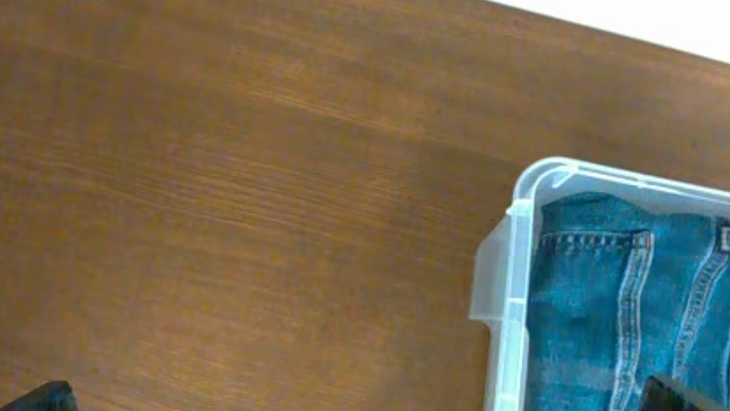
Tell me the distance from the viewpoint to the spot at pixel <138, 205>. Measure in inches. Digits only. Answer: 17.3
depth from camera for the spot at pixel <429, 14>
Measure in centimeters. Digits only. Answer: 51.5
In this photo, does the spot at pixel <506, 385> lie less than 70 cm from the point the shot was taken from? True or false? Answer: true
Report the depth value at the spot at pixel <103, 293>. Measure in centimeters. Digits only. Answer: 42.0
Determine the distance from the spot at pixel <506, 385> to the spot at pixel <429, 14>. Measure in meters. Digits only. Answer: 0.334
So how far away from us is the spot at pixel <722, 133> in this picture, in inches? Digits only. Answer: 20.4
